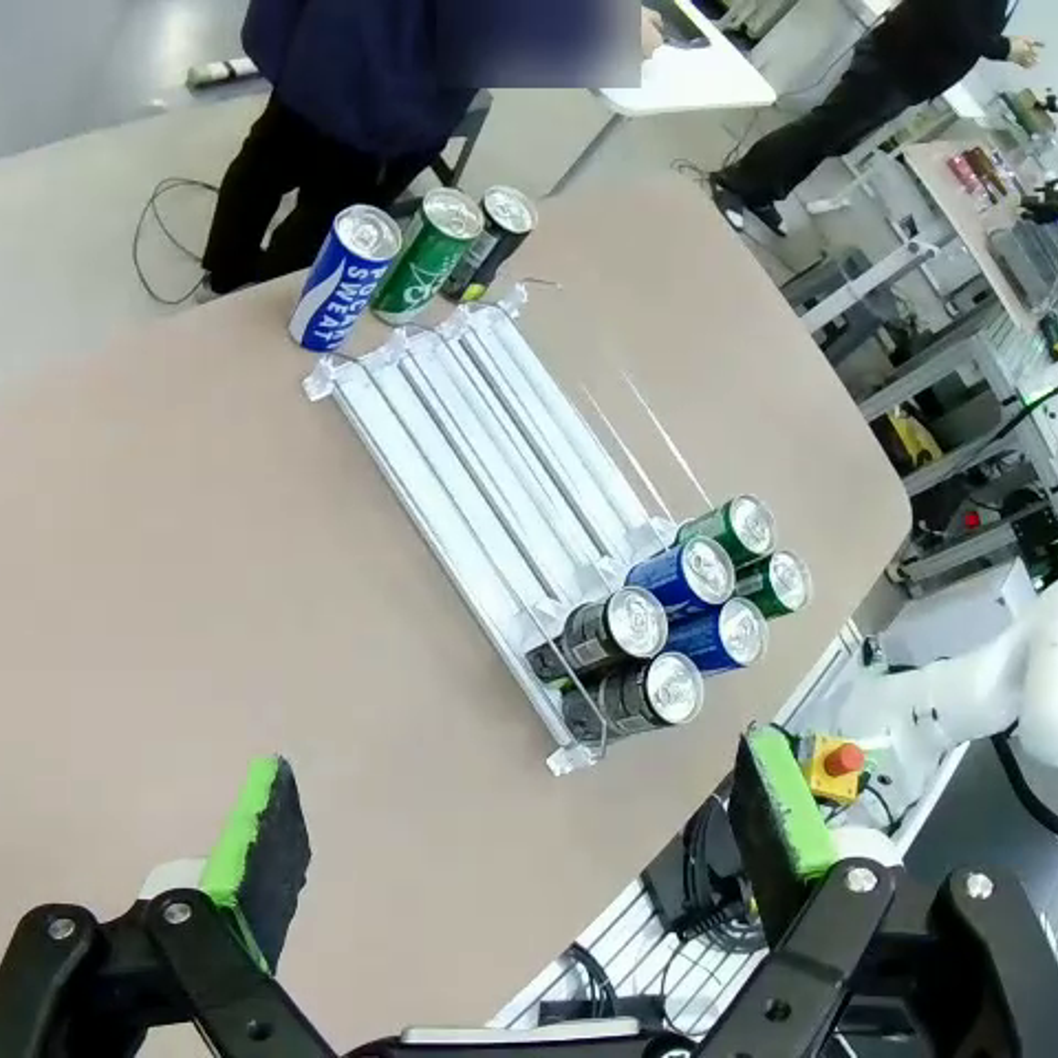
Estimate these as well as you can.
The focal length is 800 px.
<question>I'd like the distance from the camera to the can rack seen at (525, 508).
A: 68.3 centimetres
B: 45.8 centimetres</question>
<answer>A</answer>
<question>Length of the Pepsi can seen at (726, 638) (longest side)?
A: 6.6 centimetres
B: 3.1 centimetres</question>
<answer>A</answer>
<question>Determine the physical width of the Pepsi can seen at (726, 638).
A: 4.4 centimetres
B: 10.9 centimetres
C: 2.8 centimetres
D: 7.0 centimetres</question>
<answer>A</answer>
